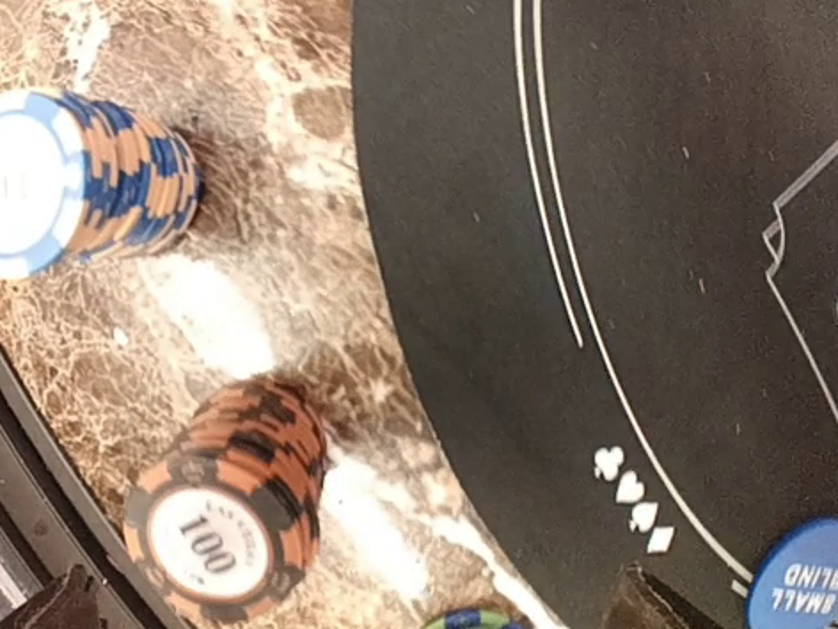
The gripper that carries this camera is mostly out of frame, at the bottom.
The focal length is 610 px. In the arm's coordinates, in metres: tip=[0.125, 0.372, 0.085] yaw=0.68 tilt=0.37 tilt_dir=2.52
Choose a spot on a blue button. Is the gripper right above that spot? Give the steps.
Blue button: at (808, 578)
Going straight down, the gripper lands at: (383, 470)
Offset right in the picture ≈ 0.142 m
Offset up in the picture ≈ -0.041 m
Picture right, in the arm's axes = (cos(yaw), sin(yaw)) = (cos(0.68), sin(0.68)) = (0.778, 0.629)
Picture up, in the arm's axes = (-sin(yaw), cos(yaw)) = (-0.629, 0.778)
Move = offset right * picture right + offset up * picture up = 0.142 * (0.778, 0.629) + (-0.041) * (-0.629, 0.778) = (0.136, 0.057) m
Target = tip + move = (0.125, 0.372) + (0.136, 0.057) = (0.261, 0.429) m
Distance to move = sqrt(0.136^2 + 0.057^2) = 0.147 m
Lined up (within 0.02 m)? 0.147 >= 0.02, so no
